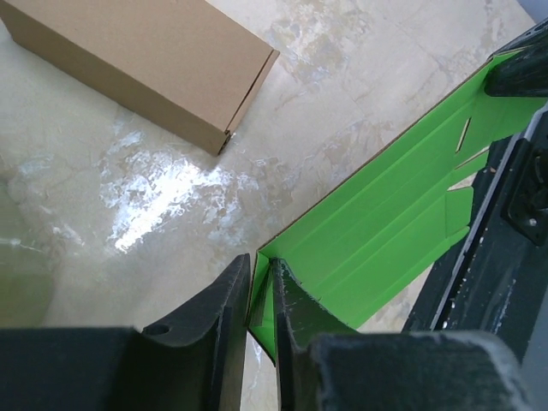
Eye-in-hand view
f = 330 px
Could you figure out which of pixel (463,283) and pixel (234,354) is farther away? -> pixel (463,283)
In terms of distance to the camera, which is greater: pixel (513,162) or pixel (135,307)? -> pixel (513,162)
what is distance of pixel (491,198) to the camera
A rough figure will do. -> 0.41 meters
Pixel (404,171) is how far from the camera? A rough figure will do. -> 0.17 meters
distance camera pixel (377,174)
A rough figure will do. -> 0.15 meters
How much is the distance from pixel (513,162) to pixel (377,174)? A rough figure will do. -> 0.38 meters
